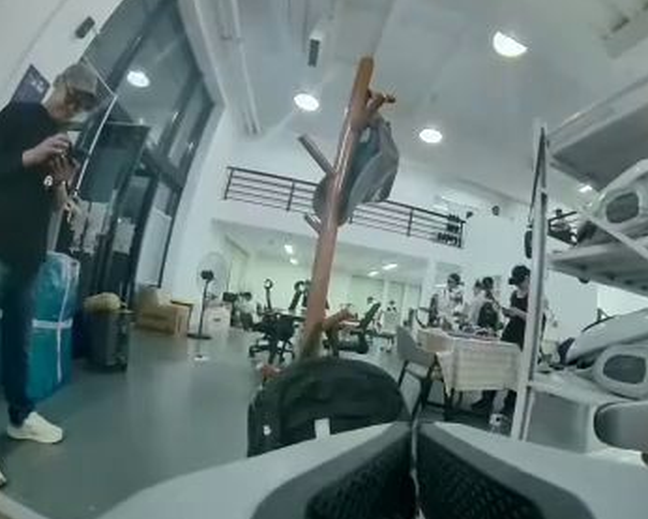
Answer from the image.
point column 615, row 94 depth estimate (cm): 51.1
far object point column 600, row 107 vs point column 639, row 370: point column 600, row 107
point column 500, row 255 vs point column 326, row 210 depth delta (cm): 449.9
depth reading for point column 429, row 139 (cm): 577.8
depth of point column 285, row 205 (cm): 659.3
